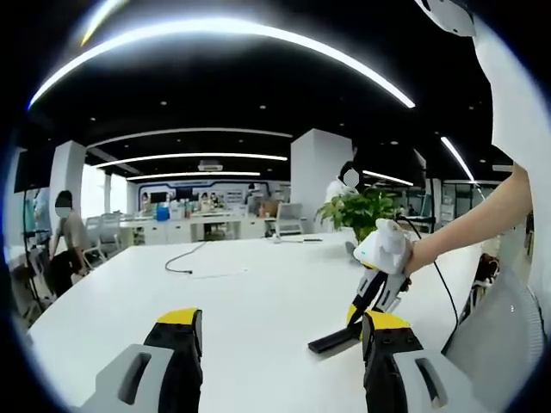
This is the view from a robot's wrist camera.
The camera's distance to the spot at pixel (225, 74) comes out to 167 centimeters.
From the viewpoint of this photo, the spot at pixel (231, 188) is 520 centimeters away.
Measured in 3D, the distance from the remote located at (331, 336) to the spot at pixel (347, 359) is 5 centimeters.
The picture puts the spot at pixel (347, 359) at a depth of 22 centimeters.
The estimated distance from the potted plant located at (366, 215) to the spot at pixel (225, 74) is 241 centimeters.
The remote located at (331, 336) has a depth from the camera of 26 centimeters.
